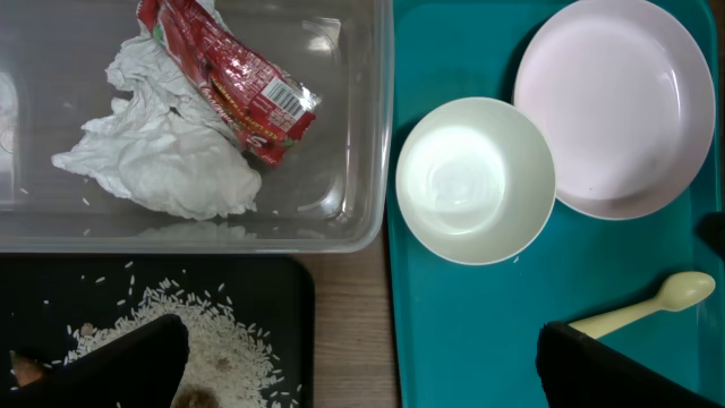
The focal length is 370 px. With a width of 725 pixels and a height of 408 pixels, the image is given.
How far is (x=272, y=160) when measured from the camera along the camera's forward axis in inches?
10.07

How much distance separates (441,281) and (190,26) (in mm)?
260

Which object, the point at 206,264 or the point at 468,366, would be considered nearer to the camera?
the point at 206,264

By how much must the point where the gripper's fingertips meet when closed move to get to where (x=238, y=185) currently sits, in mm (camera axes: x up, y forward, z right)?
(48, 159, -86)

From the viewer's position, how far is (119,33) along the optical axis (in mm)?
270

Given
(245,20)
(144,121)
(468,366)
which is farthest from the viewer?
(468,366)

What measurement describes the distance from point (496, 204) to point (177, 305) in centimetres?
26.7

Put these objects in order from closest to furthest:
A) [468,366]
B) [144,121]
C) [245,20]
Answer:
[144,121], [245,20], [468,366]

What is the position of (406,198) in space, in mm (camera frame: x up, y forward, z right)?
(5, 287, 33)

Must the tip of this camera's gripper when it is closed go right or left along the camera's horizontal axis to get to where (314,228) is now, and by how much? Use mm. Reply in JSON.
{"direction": "left", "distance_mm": 38}

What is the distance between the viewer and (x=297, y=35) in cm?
28.9

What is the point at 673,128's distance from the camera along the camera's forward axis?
0.33 m

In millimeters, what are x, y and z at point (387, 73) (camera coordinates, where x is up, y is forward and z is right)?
(71, 197, 13)

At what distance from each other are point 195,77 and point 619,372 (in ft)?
0.85

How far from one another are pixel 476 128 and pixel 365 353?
0.20 metres

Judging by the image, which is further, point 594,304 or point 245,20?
point 594,304

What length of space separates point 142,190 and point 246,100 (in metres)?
0.09

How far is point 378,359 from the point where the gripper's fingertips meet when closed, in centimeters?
22.9

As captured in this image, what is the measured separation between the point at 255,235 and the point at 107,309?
0.12 metres

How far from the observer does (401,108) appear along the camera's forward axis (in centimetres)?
30.2

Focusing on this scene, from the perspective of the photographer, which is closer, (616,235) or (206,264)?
(206,264)

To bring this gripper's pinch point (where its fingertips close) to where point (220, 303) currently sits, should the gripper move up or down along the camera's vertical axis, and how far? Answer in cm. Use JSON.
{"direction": "down", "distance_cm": 4.2}

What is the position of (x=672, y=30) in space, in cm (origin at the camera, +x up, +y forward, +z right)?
(15.3, 31.8, 26.9)

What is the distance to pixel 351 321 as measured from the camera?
11.85 inches

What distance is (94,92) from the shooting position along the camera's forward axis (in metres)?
0.27

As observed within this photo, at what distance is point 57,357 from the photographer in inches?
10.59

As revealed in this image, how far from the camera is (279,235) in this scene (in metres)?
0.28
